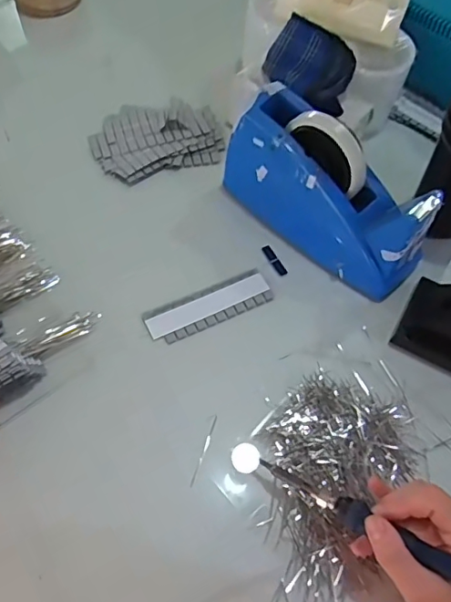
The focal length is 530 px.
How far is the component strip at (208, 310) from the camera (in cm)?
51.4
